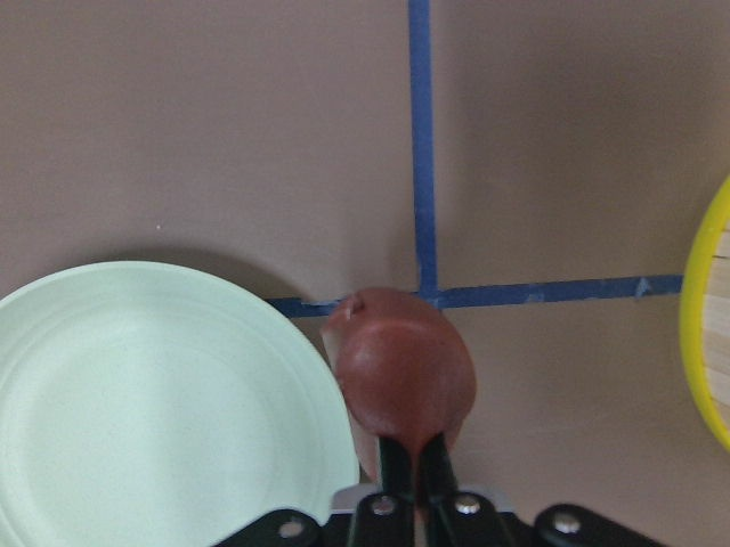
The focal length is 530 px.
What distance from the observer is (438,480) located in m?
0.13

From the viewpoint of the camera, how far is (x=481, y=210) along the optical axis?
256 mm

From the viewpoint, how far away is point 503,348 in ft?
0.87

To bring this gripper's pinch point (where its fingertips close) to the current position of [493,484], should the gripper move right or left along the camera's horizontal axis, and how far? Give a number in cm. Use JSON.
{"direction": "right", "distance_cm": 5.2}

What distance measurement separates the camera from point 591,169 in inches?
10.08

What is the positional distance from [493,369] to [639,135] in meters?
0.13

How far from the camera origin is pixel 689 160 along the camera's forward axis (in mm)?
257

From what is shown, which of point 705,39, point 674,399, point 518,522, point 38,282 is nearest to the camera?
point 518,522

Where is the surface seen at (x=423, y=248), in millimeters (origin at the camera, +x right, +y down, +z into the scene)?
(27, -13, 258)

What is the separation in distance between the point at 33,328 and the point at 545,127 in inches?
10.19

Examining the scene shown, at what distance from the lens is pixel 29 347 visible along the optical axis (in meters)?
0.25

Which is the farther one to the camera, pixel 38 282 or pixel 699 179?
pixel 699 179

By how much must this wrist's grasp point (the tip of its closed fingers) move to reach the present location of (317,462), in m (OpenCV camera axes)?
(-0.037, 0.032, 0.093)

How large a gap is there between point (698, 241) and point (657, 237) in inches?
0.77

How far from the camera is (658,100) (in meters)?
0.25

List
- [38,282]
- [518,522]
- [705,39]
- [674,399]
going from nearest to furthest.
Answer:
[518,522] → [38,282] → [705,39] → [674,399]

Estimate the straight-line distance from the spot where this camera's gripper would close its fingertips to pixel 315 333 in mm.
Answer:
111

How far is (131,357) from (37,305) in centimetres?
4.7

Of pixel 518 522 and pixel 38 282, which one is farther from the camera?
pixel 38 282

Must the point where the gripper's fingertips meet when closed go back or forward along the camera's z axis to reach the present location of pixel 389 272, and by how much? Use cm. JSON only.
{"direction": "forward", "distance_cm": 9.8}

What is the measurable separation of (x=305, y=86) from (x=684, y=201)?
193mm

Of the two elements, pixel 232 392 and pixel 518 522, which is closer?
pixel 518 522

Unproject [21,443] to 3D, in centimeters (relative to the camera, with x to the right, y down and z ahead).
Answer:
(-17.0, 8.2, 25.8)

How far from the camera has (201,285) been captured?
0.23 metres

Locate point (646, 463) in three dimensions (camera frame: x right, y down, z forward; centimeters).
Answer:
(14.6, 9.8, 27.6)

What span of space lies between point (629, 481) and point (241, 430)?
203mm

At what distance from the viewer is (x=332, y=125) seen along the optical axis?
0.817 ft
